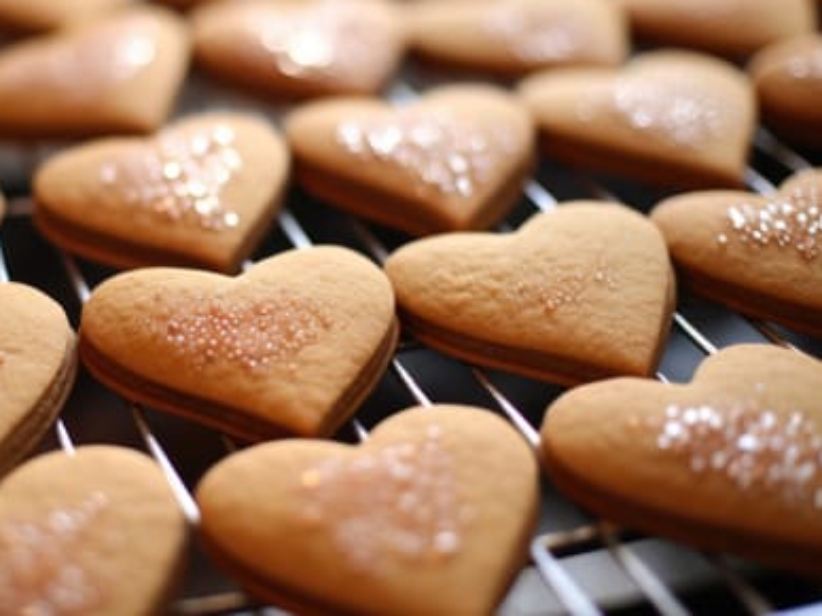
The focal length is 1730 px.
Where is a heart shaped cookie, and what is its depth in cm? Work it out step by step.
Pixel: (246, 341)
Endpoints: (81, 343), (395, 337)
Span in the image = √((395 − 81)² + (343 − 337)²) = 314 px
Physical span ≈ 6.1 cm
Distance from the camera = focal length × physical span ÷ span in the image = 1730 × 6.1 ÷ 314 = 33.6 cm
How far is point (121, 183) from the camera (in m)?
0.377
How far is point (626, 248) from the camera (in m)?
0.356
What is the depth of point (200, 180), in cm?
37.8
